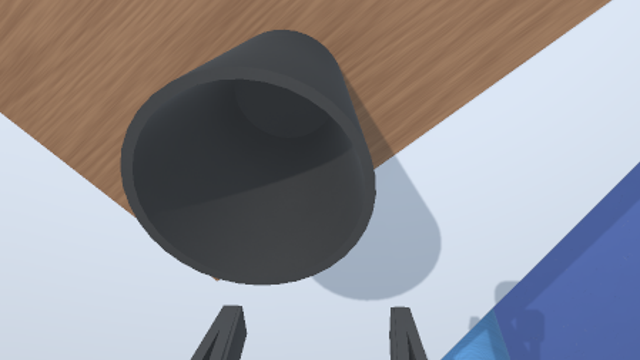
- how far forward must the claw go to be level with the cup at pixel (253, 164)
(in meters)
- 0.089 metres.
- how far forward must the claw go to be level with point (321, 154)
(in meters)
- 0.093 metres.
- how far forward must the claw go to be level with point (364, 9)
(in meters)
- 0.120 metres.
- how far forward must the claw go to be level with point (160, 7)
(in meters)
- 0.118 metres.
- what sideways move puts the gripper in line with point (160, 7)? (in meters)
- 0.067 metres to the left.
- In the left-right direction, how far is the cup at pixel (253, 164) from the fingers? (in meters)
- 0.033 metres to the left.
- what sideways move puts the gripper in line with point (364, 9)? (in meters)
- 0.009 metres to the right.
